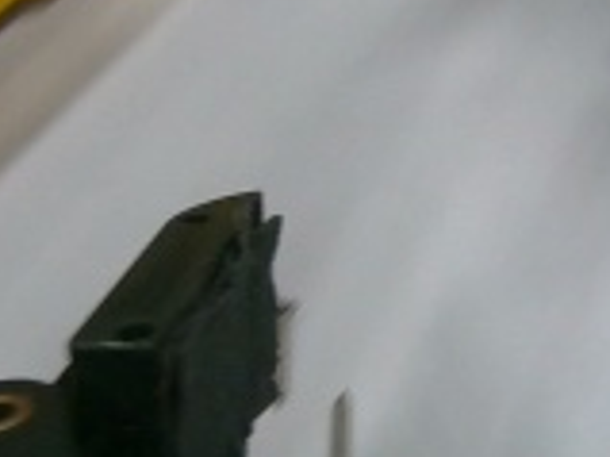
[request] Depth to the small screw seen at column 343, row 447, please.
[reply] around 18.4 cm
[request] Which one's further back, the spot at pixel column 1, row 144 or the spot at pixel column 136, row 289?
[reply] the spot at pixel column 1, row 144
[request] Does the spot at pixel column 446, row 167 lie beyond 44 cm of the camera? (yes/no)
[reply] no
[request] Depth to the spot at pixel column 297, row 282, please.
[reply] around 20.8 cm
